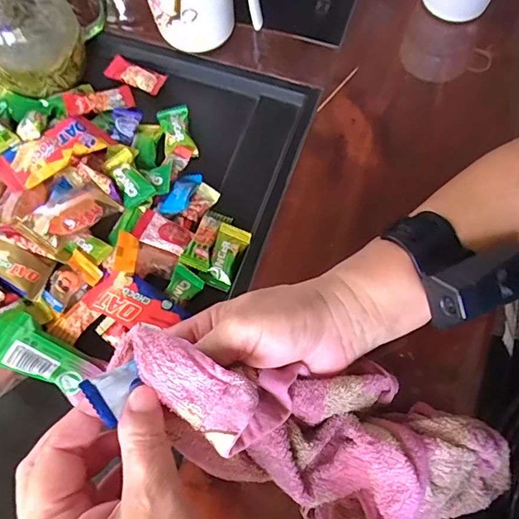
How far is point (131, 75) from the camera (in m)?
0.402
